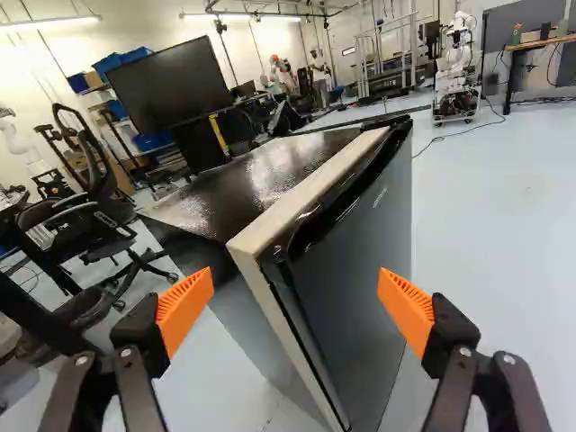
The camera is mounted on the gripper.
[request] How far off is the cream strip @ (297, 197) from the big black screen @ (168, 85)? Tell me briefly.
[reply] Around 355.4 centimetres.
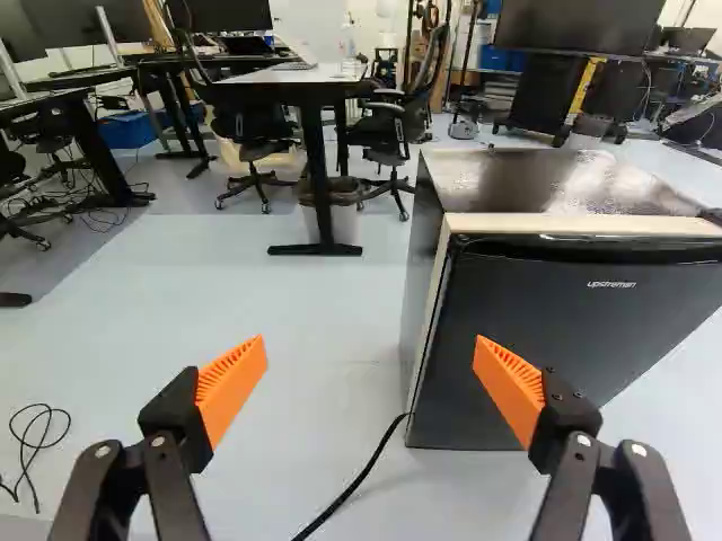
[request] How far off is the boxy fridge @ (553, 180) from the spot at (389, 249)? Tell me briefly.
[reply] Around 118.8 centimetres.
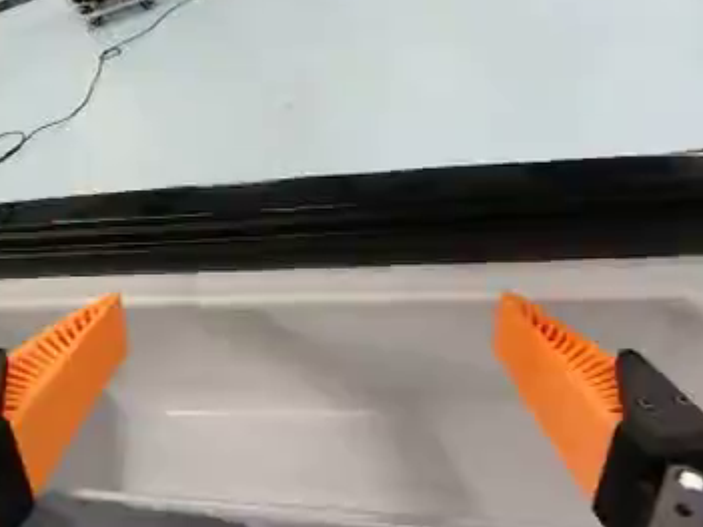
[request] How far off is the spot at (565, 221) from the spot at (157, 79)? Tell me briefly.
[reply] Around 235.2 centimetres.
